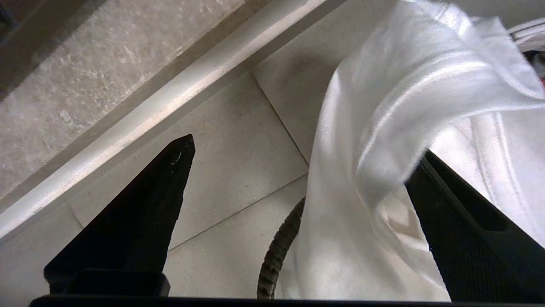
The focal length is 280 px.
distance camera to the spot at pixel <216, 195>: 0.629 m.
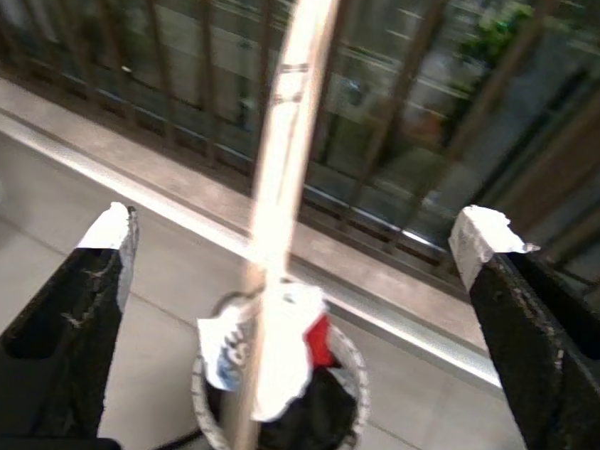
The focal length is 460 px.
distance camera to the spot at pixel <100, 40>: 1.058 m.
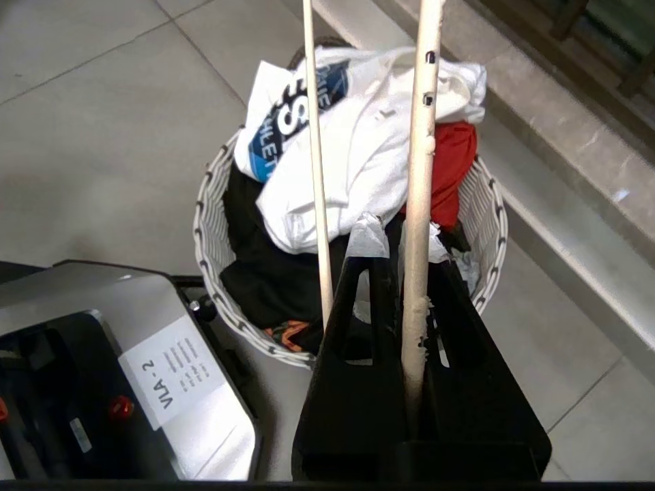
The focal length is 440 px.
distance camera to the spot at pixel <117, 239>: 0.886 m.
